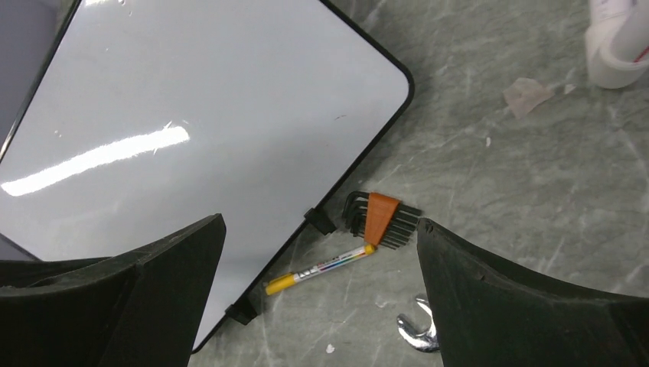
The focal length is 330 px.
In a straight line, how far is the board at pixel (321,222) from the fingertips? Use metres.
It measures 0.19 meters.
